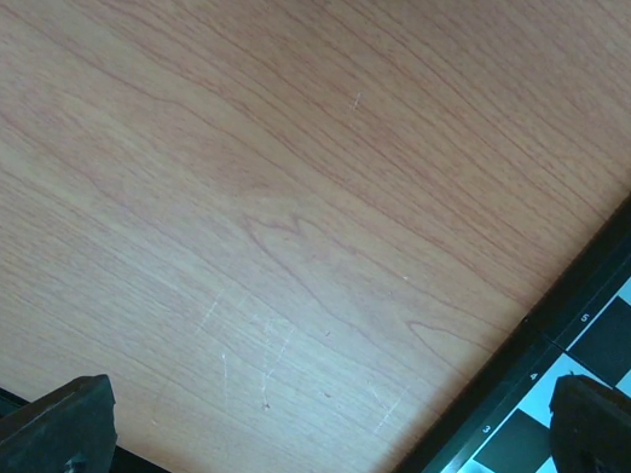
How far back from the lens is the point at column 386, row 111? Roughly is fine. Use a full sentence.
The distance from the camera to the point at column 386, row 111 is 0.18 m.

How far back from the lens is the point at column 317, row 200? Roughly is fine. Use a full sentence.
The distance from the camera to the point at column 317, row 200 is 0.19 m.

How far back from the lens is the point at column 409, row 347? Roughly is fine. Use a full sentence.
The distance from the camera to the point at column 409, row 347 is 0.21 m.

How far back from the lens is the point at column 554, row 362? Roughly is fine. Use a full sentence.
The distance from the camera to the point at column 554, row 362 is 0.20 m.

How far back from the lens is the point at column 453, row 328? Roughly is fine. Use a full sentence.
The distance from the camera to the point at column 453, row 328 is 0.21 m.

How far back from the lens is the point at column 482, row 323? Roughly is fine. Use a full sentence.
The distance from the camera to the point at column 482, row 323 is 0.21 m.

Give me the depth of the point at column 32, row 58. Roughly is fine. Use a full sentence.
The point at column 32, row 58 appears at a camera distance of 0.17 m.

